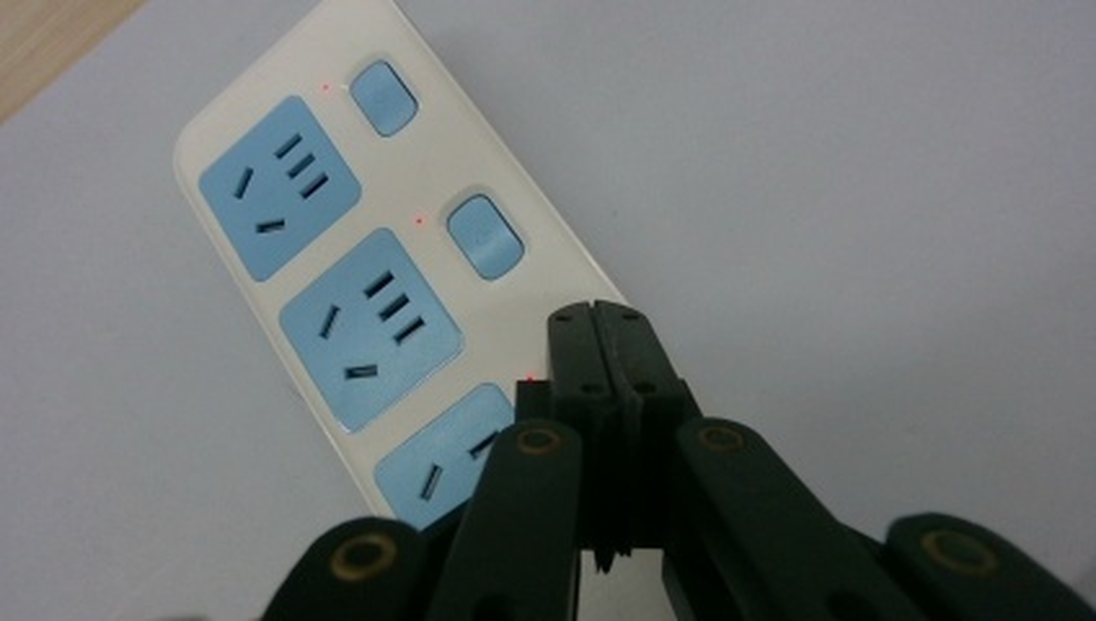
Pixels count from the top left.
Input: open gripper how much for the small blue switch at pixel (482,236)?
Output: 1.2 cm.
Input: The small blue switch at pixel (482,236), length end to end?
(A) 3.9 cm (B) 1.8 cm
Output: B
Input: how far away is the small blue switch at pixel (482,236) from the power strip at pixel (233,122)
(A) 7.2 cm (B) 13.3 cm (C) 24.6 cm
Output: A
